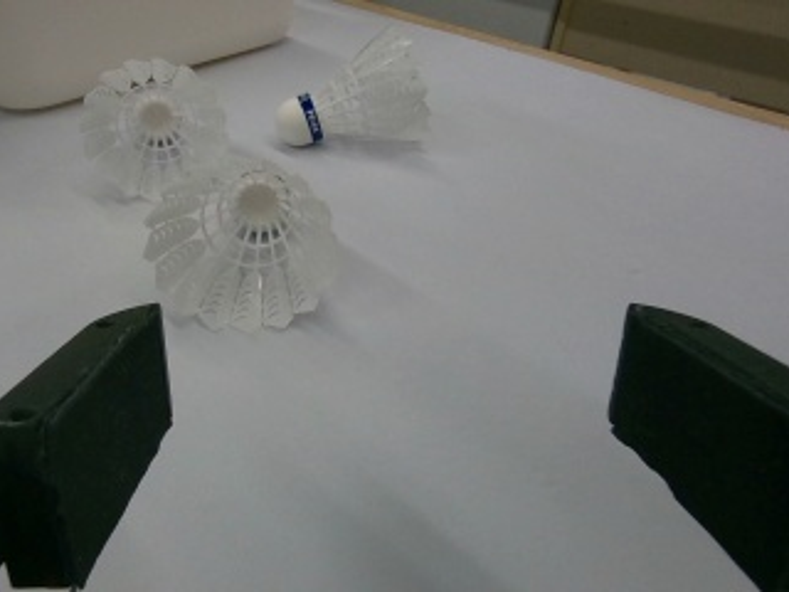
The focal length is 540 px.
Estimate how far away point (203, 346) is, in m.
0.186
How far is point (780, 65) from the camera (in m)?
1.131
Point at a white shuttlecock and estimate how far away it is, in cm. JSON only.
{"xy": [156, 117], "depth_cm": 24.9}
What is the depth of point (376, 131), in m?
0.291
